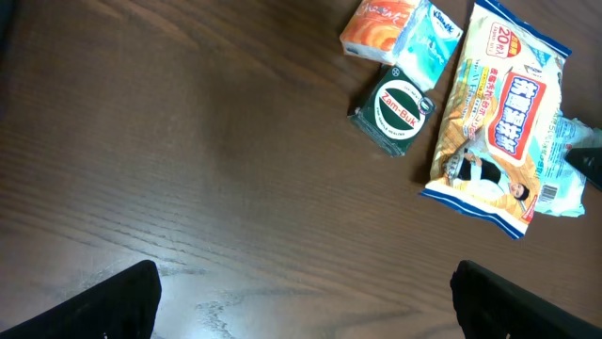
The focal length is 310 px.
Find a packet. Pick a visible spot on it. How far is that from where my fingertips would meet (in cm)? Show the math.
Where the fingertips would meet: pixel (300, 278), depth: about 9.5 cm
Packet: pixel (500, 116), depth: about 29.6 cm
Forward = object depth - fingertip depth = 29.6 - 9.5 = 20.1 cm
Right of the fingertips: about 19.4 cm
Down from the fingertips: about -8.6 cm
Total distance = sqrt(forward^2 + right^2 + down^2) = sqrt(20.1^2 + 19.4^2 + (-8.6)^2) = 29.2 cm
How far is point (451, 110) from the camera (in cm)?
29.6
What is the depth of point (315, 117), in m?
0.286
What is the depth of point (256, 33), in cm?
27.1
